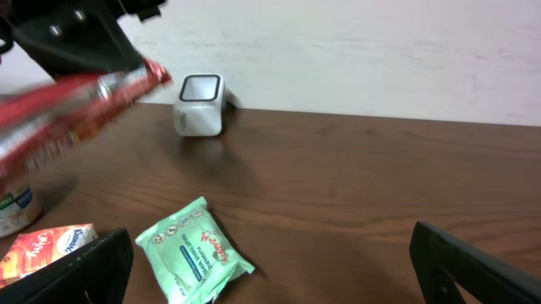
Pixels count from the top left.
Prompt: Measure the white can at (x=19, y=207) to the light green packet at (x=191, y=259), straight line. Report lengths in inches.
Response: Measured point to point, the white can at (x=19, y=207) and the light green packet at (x=191, y=259) are 8.8in apart.

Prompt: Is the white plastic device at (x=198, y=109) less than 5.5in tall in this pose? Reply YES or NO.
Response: YES

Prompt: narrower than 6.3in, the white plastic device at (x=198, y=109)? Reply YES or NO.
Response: YES

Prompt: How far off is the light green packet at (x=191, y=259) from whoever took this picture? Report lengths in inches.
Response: The light green packet at (x=191, y=259) is at a depth of 10.2in.

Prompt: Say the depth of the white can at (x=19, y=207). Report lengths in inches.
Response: From where the picture was taken, the white can at (x=19, y=207) is about 12.4in away.

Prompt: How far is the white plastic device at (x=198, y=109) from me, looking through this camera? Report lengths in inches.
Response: The white plastic device at (x=198, y=109) has a depth from the camera of 19.6in.

